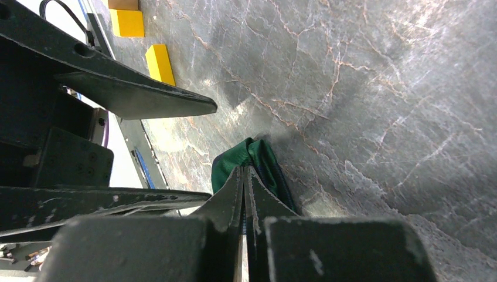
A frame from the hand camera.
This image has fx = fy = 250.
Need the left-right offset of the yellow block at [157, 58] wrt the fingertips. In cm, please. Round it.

8 cm left

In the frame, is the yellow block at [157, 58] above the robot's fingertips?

yes

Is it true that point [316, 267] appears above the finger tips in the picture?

no

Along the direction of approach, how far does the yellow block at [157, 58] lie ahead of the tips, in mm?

121 mm

